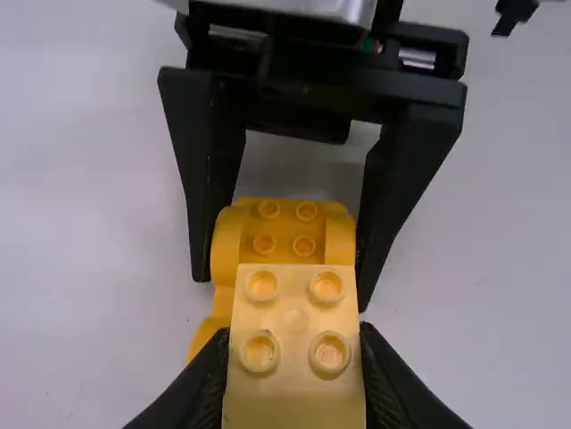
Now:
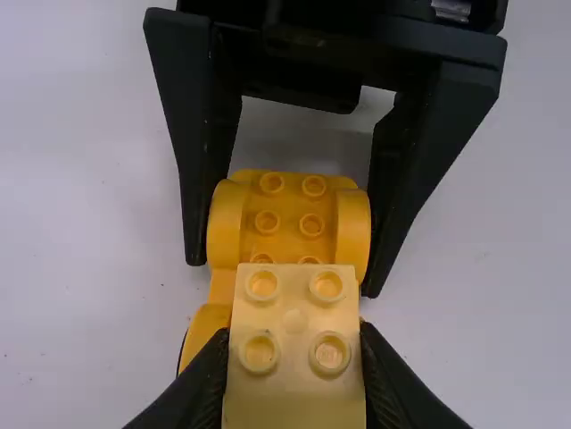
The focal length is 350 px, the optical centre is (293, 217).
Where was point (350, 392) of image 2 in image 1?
moved
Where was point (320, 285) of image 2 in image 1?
moved
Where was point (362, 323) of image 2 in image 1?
on the gripper
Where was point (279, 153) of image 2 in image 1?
[279, 184]
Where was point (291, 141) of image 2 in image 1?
[290, 173]
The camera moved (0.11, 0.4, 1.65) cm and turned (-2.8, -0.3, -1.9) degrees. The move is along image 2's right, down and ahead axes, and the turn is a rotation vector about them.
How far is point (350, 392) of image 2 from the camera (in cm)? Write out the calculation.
Same point in image 1: it moved, so can't triangulate
Estimated depth ≈ 7.9 cm
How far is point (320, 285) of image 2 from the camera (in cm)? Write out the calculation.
Same point in image 1: it moved, so can't triangulate
Estimated depth ≈ 9.1 cm
